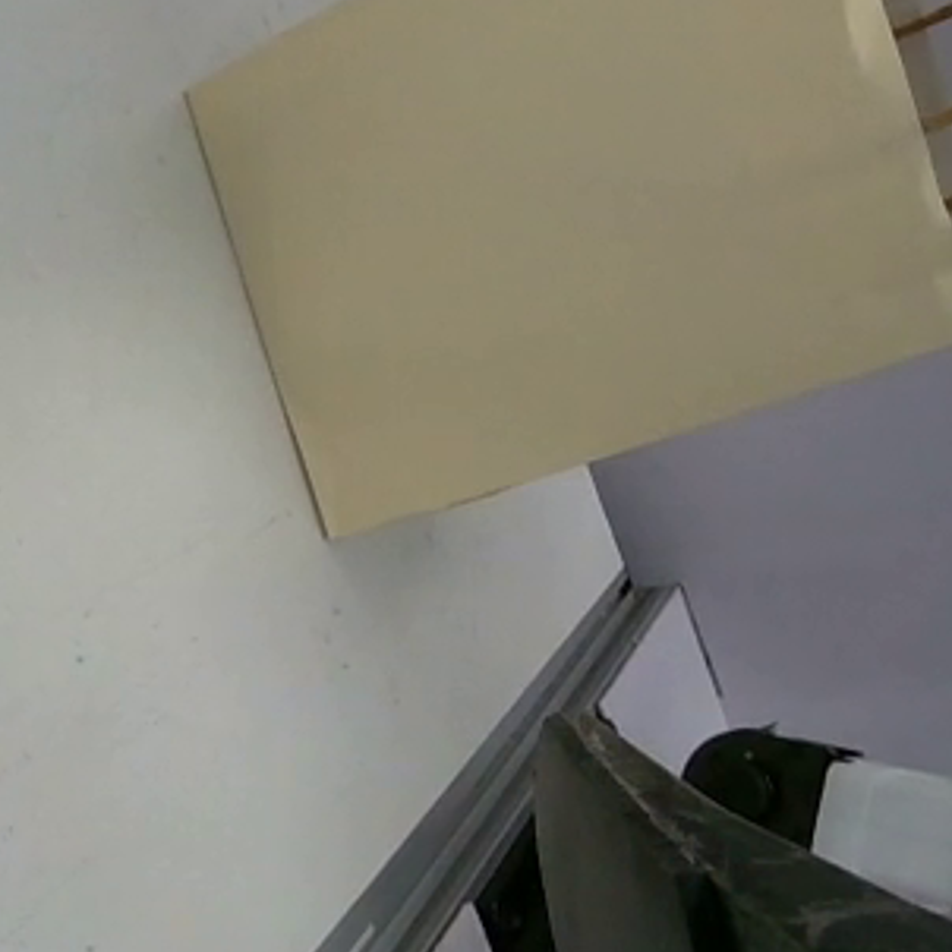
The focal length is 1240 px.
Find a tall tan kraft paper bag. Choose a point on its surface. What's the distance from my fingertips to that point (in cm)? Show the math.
Where the fingertips would meet: at (253, 737), depth ≈ 14.9 cm
Tall tan kraft paper bag: at (578, 193), depth ≈ 45.2 cm
Forward = object depth - fingertip depth = 45.2 - 14.9 = 30.3 cm
Right of the fingertips ≈ 10.8 cm
Down from the fingertips ≈ -16.5 cm
Straight-line distance = sqrt(forward^2 + right^2 + down^2) = sqrt(30.3^2 + 10.8^2 + (-16.5)^2) = 36.2 cm
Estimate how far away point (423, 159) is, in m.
0.482
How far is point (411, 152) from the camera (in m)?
0.484
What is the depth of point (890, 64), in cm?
38.7
